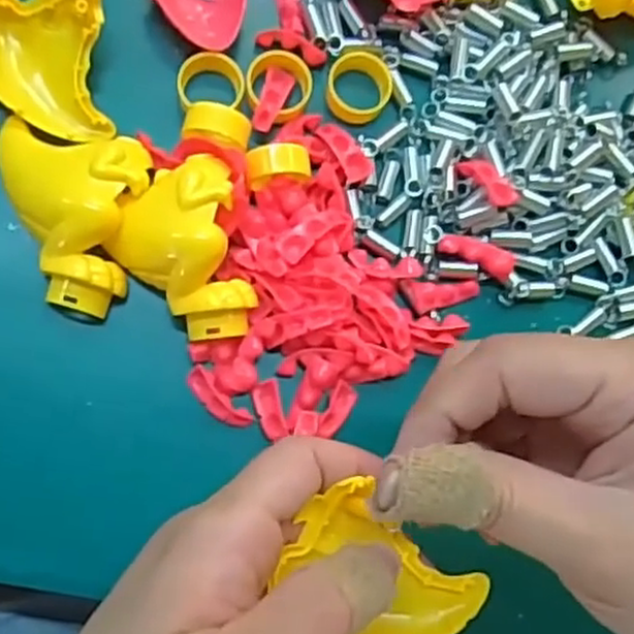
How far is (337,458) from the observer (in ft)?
0.733

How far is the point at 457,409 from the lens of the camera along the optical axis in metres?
0.196

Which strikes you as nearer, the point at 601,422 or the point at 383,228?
the point at 601,422

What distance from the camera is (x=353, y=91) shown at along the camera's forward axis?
324 millimetres

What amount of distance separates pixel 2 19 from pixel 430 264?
0.189 m

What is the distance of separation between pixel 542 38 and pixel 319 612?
250 millimetres

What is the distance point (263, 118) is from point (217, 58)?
0.030 m

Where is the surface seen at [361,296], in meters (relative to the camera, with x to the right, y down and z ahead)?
(0.018, -0.008, 0.303)

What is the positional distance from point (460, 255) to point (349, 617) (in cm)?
16.7

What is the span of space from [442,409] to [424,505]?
0.082 ft

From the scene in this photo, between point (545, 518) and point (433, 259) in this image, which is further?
point (433, 259)

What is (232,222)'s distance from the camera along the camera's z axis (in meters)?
0.279

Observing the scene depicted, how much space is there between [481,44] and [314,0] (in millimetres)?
71

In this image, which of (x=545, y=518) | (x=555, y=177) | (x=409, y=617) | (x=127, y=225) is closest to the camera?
(x=545, y=518)

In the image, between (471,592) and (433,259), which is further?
(433,259)

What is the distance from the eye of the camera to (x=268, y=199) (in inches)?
11.66

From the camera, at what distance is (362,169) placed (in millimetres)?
307

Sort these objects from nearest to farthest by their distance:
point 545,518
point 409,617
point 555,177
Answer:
point 545,518 < point 409,617 < point 555,177

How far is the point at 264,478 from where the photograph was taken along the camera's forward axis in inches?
8.16

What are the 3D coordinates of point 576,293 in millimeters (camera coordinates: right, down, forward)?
(106, -9, 319)

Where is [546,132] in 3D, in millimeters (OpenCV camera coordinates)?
(91, -73, 311)

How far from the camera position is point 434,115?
1.045 feet

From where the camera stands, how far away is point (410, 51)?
321mm
